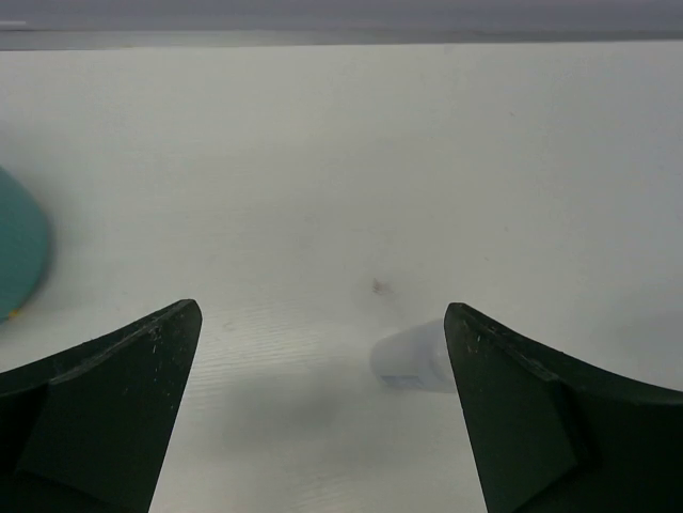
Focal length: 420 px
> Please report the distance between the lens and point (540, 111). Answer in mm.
444 millimetres
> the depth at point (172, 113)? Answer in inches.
15 inches
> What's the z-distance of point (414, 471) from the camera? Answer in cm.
33 centimetres
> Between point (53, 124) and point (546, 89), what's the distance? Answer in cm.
49 centimetres
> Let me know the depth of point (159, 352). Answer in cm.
12 centimetres
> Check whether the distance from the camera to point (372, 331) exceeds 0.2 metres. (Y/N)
Y
